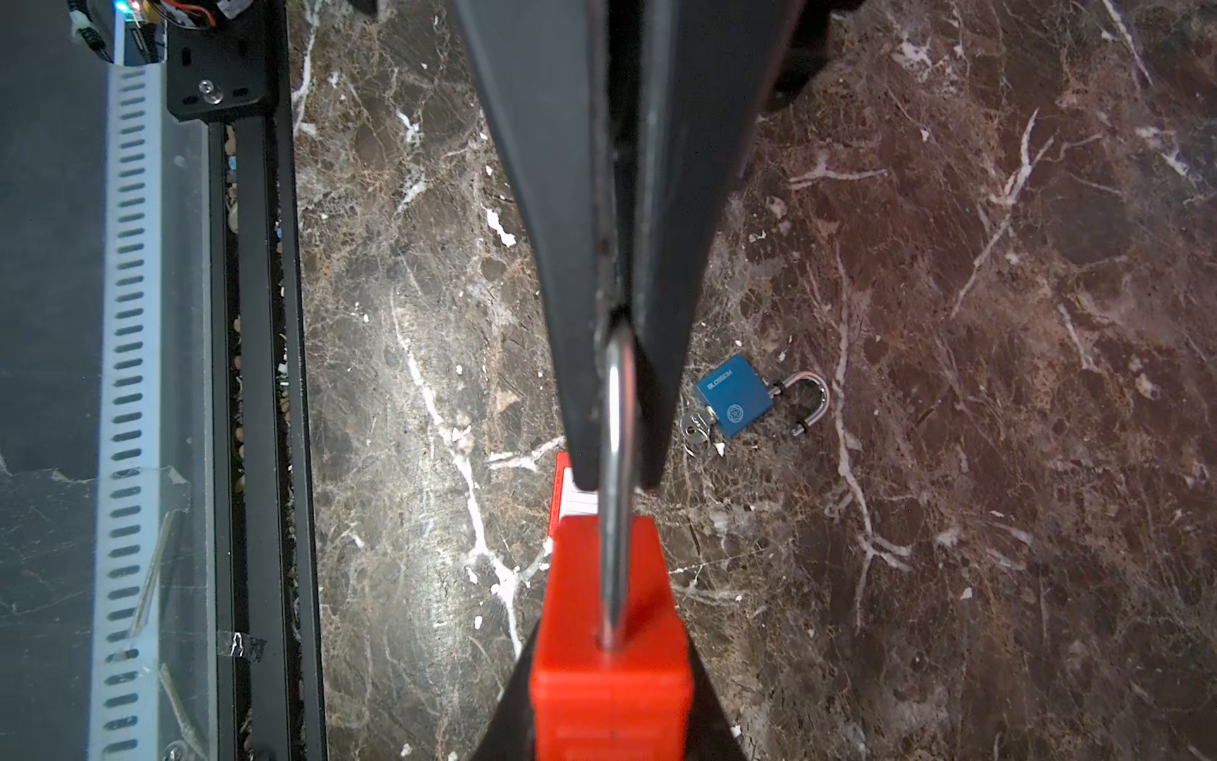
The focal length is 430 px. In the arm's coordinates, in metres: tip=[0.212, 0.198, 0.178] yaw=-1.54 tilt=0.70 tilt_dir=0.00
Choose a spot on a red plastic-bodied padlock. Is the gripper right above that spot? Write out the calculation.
Red plastic-bodied padlock: at (609, 671)
Spot straight below the gripper: (598, 637)
Gap right in the image ≈ 0.000 m
Gap up in the image ≈ 0.008 m, ignoring height (the point only appears below the landing spot because of the viewpoint)
Image right, in the arm's axes = (cos(yaw), sin(yaw)) = (cos(-1.54), sin(-1.54)) = (0.031, -1.000)
Image up, in the arm's axes = (-sin(yaw), cos(yaw)) = (1.000, 0.031)
Move = gap right × image right + gap up × image up = 0.000 × (0.031, -1.000) + 0.008 × (1.000, 0.031) = (0.008, 0.000) m
New position = tip + move = (0.212, 0.198) + (0.008, 0.000) = (0.220, 0.198) m
Length of the move = √(0.008² + 0.000²) = 0.008 m
Lined up (within 0.02 m)? 0.008 < 0.02, so yes
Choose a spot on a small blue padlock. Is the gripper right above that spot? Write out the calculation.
Small blue padlock: at (733, 395)
Spot straight below the gripper: (598, 637)
Gap right in the image ≈ 0.087 m
Gap up in the image ≈ 0.085 m
Image right, in the arm's axes = (cos(yaw), sin(yaw)) = (cos(-1.54), sin(-1.54)) = (0.031, -1.000)
Image up, in the arm's axes = (-sin(yaw), cos(yaw)) = (1.000, 0.031)
Move = gap right × image right + gap up × image up = 0.087 × (0.031, -1.000) + 0.085 × (1.000, 0.031) = (0.088, -0.084) m
New position = tip + move = (0.212, 0.198) + (0.088, -0.084) = (0.300, 0.114) m
Length of the move = √(0.088² + (-0.084)²) = 0.122 m
Lined up (within 0.02 m)? 0.122 ≥ 0.02, so no
